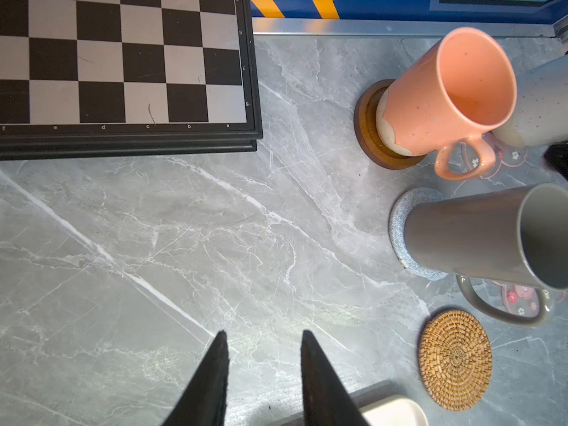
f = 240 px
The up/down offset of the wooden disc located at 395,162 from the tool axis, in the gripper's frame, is 4 mm up.
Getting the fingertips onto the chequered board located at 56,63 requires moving 175 mm left, 101 mm up and 175 mm forward.
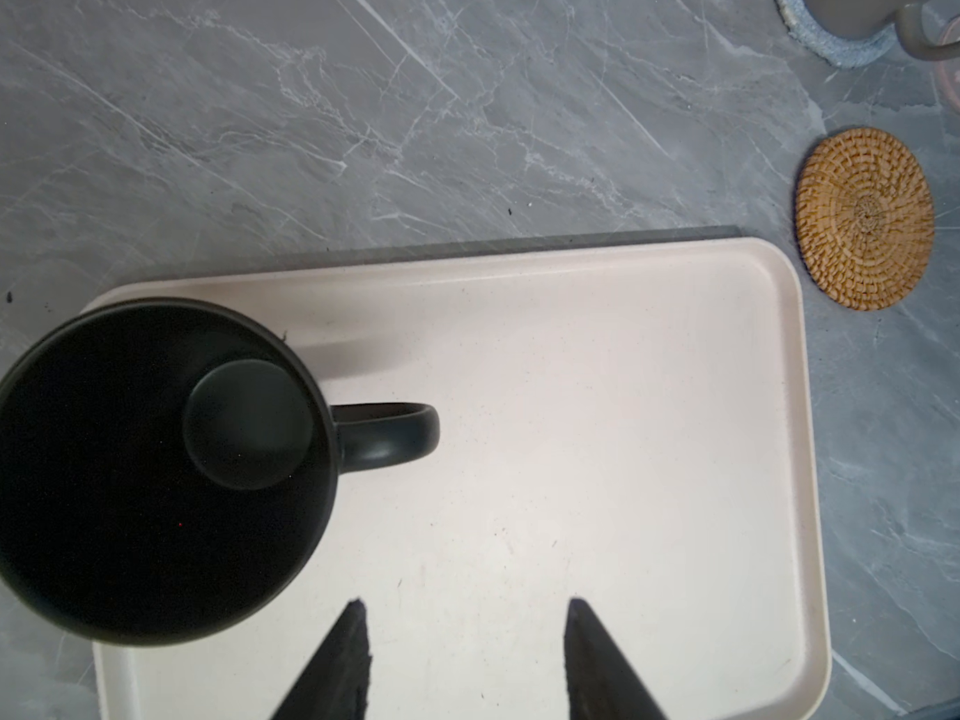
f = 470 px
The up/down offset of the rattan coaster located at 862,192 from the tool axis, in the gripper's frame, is 44 mm up.
